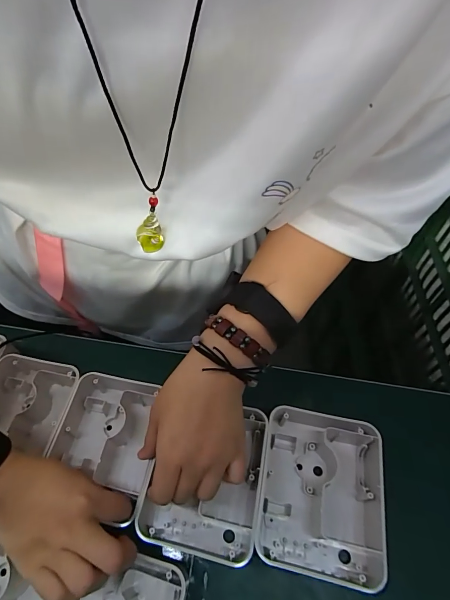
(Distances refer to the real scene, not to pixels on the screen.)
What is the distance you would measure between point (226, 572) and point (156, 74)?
359mm

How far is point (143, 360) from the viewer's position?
19.34 inches

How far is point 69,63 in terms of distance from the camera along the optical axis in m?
0.15

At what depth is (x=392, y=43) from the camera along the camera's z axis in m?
0.15

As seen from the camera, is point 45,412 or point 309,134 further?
point 45,412

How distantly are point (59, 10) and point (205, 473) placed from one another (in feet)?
0.93

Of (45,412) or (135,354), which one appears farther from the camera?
(135,354)

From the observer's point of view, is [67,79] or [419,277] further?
[419,277]

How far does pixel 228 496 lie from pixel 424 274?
1.467 feet

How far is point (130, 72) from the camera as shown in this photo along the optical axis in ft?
0.53

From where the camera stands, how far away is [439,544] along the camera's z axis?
0.34 m

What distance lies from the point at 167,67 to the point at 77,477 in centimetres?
26.9

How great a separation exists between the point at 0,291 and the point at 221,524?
0.38 meters

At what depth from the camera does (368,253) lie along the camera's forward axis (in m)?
0.28

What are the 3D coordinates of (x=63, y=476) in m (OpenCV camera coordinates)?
(-0.123, 0.135, 0.240)

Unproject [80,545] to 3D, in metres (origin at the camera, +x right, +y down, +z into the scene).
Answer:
(-0.100, 0.170, 0.216)

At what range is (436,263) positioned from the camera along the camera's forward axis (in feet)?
1.69

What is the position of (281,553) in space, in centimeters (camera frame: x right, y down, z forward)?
(4.7, 22.0, 28.6)

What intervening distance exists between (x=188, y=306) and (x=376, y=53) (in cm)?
27.3

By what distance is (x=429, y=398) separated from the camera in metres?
0.40

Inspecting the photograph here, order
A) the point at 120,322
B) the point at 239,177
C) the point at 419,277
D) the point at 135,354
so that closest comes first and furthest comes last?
the point at 239,177 < the point at 120,322 < the point at 135,354 < the point at 419,277

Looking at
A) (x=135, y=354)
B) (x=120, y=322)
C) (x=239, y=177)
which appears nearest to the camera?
(x=239, y=177)

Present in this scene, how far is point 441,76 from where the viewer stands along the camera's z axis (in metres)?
0.17
